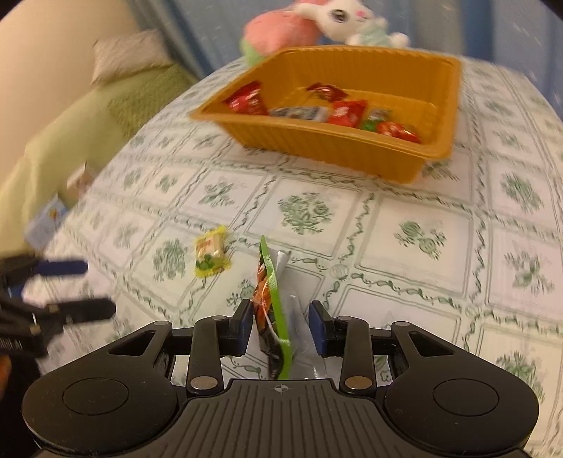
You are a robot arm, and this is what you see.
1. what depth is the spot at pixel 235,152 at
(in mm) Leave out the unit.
308
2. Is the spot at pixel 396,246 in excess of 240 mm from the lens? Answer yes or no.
No.
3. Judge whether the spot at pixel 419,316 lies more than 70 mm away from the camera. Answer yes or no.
Yes.
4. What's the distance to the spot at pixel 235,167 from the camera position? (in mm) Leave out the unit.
289
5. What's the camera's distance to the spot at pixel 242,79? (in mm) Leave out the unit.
294
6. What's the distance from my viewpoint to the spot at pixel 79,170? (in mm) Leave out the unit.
938
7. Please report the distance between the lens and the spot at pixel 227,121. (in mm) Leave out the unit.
233
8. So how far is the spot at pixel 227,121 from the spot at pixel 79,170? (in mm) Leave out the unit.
1161
